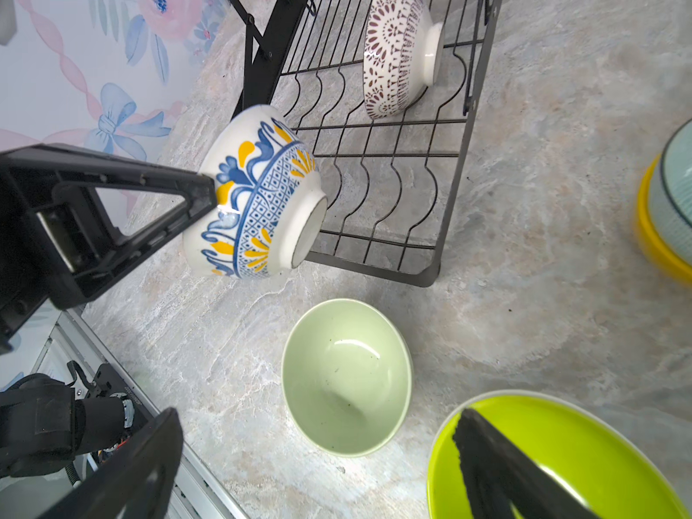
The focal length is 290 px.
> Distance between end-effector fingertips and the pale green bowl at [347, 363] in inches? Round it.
8 inches
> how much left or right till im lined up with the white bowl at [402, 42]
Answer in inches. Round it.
right by 3 inches
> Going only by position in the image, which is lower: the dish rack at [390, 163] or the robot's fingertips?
the robot's fingertips
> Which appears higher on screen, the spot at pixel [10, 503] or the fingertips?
the fingertips
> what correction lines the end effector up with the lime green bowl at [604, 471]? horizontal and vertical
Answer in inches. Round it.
right by 6 inches, down by 3 inches
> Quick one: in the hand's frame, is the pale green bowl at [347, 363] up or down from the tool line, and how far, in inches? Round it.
down by 5 inches
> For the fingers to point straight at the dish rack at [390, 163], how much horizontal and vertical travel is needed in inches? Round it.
right by 3 inches, up by 1 inch
